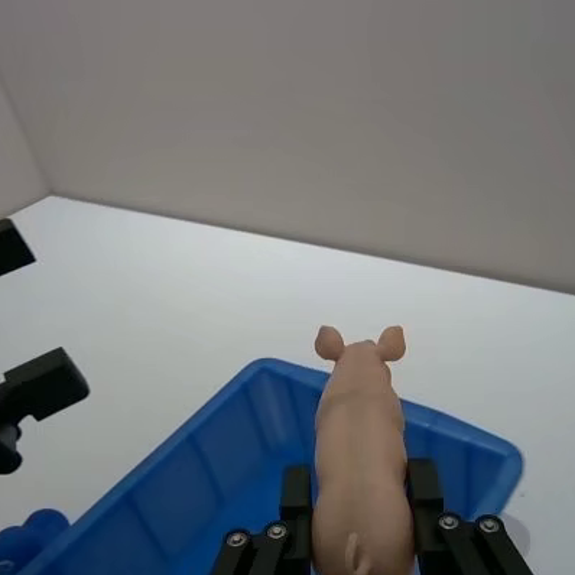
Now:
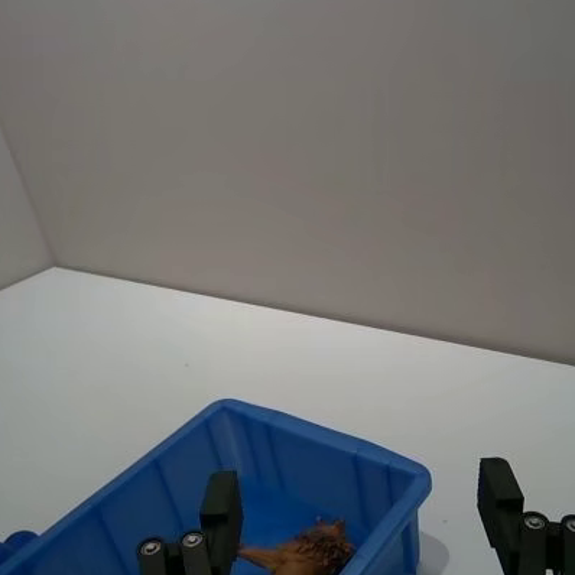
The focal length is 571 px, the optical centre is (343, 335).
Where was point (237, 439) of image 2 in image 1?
[279, 403]
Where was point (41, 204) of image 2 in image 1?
[29, 125]
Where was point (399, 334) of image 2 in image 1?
[443, 272]
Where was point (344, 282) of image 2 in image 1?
[380, 213]
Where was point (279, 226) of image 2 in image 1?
[305, 148]
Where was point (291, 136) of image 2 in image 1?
[321, 40]
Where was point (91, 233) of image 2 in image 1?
[88, 158]
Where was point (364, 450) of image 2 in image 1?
[438, 423]
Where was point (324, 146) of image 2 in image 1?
[361, 52]
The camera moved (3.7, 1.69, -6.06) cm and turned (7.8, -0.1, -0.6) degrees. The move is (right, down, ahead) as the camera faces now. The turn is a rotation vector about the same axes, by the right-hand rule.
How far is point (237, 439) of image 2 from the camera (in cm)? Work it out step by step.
Same point in image 1: (279, 403)
Lens distortion: small
With the camera's turn undone = (279, 403) rotated by (-7.8, 0.1, 0.6) degrees = (277, 483)
Disparity in y = 483 - 439 = 44 px
Pixels from centre = 483 - 335 = 148 px
Depth = (focal length * move down - pixels from centre * move ahead) / disparity = (571 * 1.69 - 148 * (-6.06)) / 44 = (964.99 - (-896.88)) / 44 = 1861.87 / 44 = 42.3 cm
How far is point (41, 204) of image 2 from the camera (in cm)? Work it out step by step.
Same point in image 1: (29, 125)
Lens distortion: small
With the camera's turn undone = (29, 125) rotated by (-7.8, 0.1, 0.6) degrees = (44, 207)
Disparity in x = 44 - 41 = 3 px, too small to triangulate
Estimated depth: about 89.9 cm
